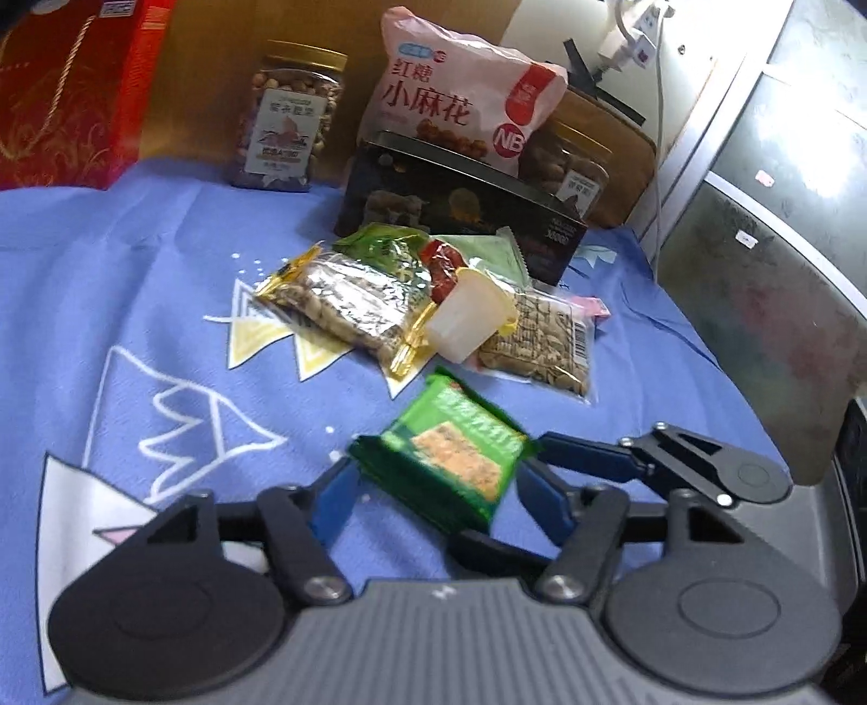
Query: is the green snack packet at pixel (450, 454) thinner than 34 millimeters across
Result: No.
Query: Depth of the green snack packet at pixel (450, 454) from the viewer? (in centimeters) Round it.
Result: 16 centimeters.
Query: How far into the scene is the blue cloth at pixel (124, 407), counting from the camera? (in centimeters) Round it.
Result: 13 centimeters.
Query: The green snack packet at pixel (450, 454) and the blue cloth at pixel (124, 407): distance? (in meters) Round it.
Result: 0.14 meters.
